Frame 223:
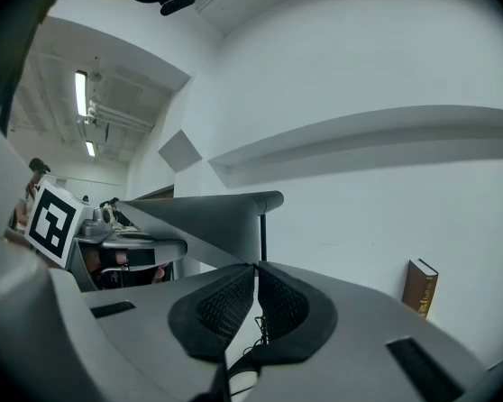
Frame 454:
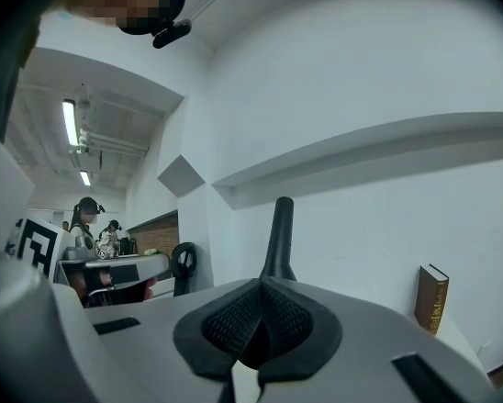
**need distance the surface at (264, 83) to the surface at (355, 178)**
65.0 centimetres

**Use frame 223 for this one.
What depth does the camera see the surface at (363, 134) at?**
42.2 centimetres

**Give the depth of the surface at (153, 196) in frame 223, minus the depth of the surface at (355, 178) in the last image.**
137.1 centimetres

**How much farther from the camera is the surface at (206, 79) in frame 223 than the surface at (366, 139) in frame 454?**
34.7 centimetres

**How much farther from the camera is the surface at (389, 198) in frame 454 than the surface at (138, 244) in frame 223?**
26.2 centimetres

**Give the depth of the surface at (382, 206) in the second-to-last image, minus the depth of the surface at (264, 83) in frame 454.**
-22.8 centimetres

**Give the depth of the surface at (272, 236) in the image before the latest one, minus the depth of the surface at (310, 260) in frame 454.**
9.7 centimetres

